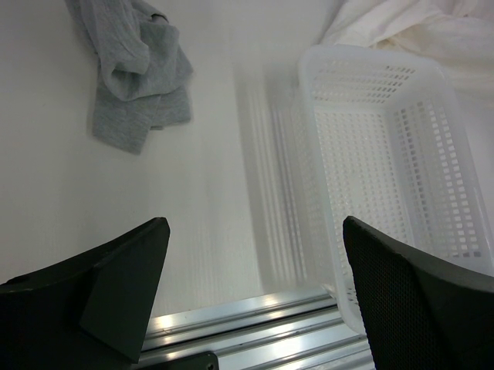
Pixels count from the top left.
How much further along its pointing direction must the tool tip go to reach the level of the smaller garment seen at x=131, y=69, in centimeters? 19.9
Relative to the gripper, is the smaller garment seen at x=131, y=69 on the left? yes
